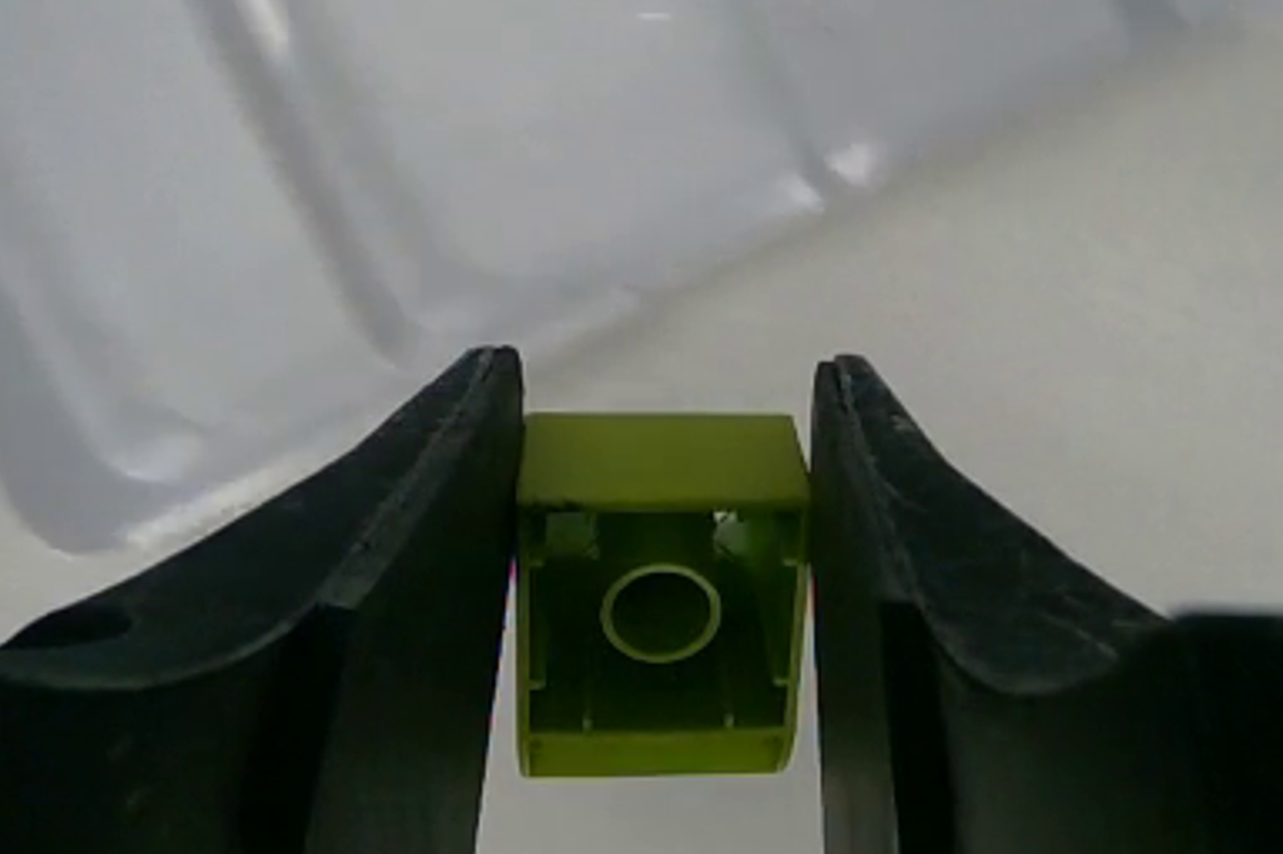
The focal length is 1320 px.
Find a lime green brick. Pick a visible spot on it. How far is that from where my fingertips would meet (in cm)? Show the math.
Where the fingertips would meet: pixel (655, 384), depth: about 14.9 cm
Lime green brick: pixel (661, 524), depth: about 13.6 cm
Forward = object depth - fingertip depth = 13.6 - 14.9 = -1.3 cm
Right of the fingertips: about 0.1 cm
Down from the fingertips: about 1.3 cm
Straight-line distance = sqrt(forward^2 + right^2 + down^2) = sqrt((-1.3)^2 + 0.1^2 + 1.3^2) = 1.8 cm
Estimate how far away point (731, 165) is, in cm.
30.0
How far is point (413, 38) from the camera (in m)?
0.292
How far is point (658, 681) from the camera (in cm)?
14.2
